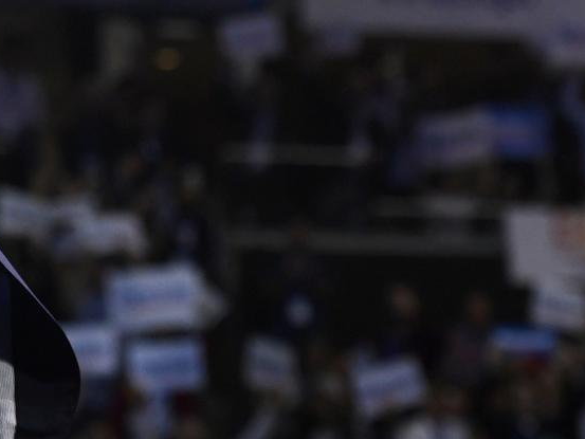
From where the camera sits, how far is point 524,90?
18.6m

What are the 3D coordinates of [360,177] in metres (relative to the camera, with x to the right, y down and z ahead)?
(0.48, -0.30, 16.60)

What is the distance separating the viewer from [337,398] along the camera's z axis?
1350 centimetres

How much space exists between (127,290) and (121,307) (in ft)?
0.34

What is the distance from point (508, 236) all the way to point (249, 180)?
6.22 ft

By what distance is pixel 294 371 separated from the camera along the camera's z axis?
1407 centimetres

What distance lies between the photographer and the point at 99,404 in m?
12.9

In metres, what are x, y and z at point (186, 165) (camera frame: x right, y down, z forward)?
(-0.71, -0.36, 15.63)

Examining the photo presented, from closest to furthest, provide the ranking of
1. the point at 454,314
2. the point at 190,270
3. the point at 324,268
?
1. the point at 190,270
2. the point at 324,268
3. the point at 454,314

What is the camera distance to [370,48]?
65.0ft

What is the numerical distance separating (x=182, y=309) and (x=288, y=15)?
237 inches

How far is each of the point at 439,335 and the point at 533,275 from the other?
5.98 feet

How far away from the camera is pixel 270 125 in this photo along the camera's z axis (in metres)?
16.2

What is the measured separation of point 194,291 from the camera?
13.1 metres

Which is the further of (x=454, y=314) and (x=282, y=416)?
(x=454, y=314)

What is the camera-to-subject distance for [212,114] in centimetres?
1640

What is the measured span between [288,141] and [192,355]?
3.91 meters

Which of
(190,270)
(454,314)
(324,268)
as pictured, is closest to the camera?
(190,270)

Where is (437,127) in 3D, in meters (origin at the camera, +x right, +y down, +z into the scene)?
(1.04, -0.66, 16.79)

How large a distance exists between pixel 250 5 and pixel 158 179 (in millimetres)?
2632

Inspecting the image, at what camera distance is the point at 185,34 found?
18.6 meters

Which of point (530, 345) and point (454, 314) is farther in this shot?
point (454, 314)
